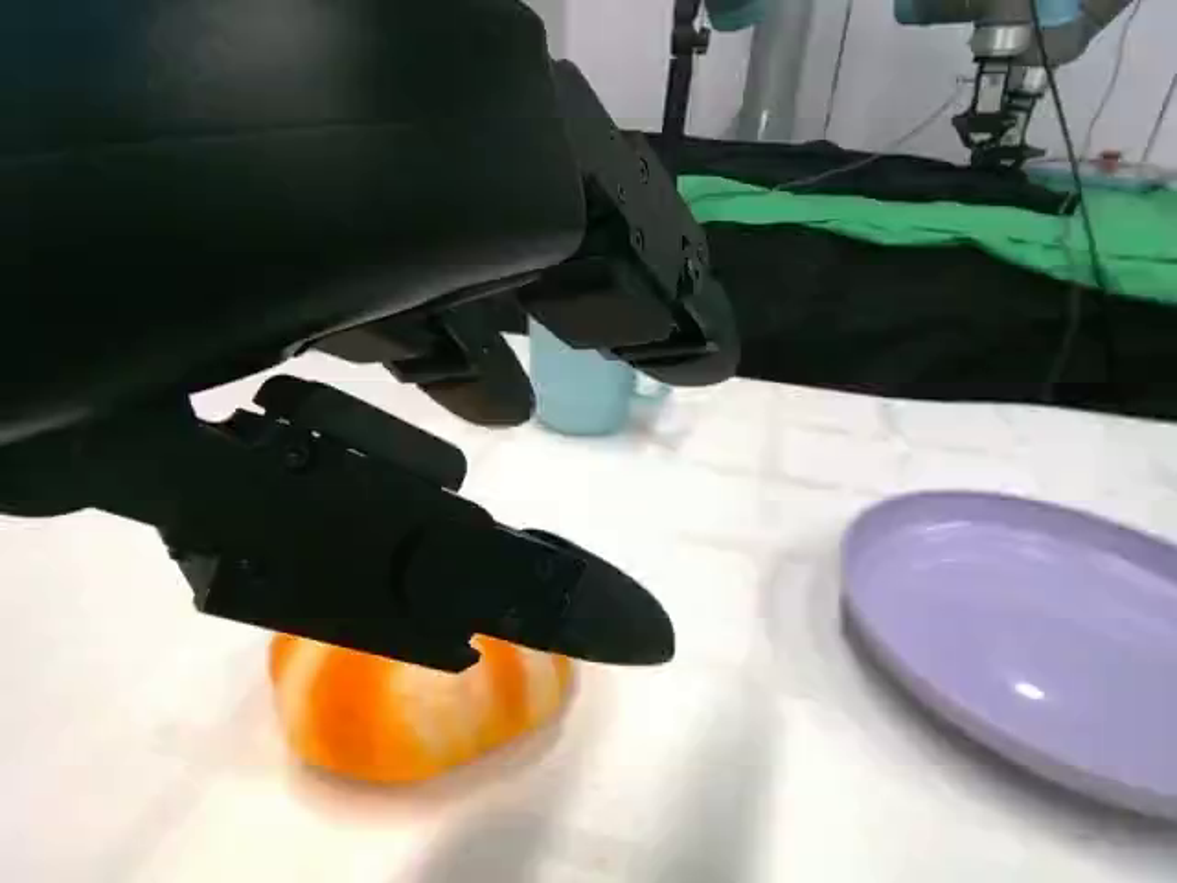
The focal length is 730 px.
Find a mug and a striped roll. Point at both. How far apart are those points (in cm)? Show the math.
Mug: pixel (585, 390), depth: about 46.3 cm
Striped roll: pixel (361, 716), depth: about 22.9 cm
Gap across the image: about 13.8 cm
Depth gap = 46.3 - 22.9 = 23.4 cm
Straight-line distance = sqrt(gap across the image^2 + depth gap^2) = sqrt(13.8^2 + 23.4^2) = 27.2 cm
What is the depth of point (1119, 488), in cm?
47.8
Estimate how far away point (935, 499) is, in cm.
38.1
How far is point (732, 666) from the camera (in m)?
0.30
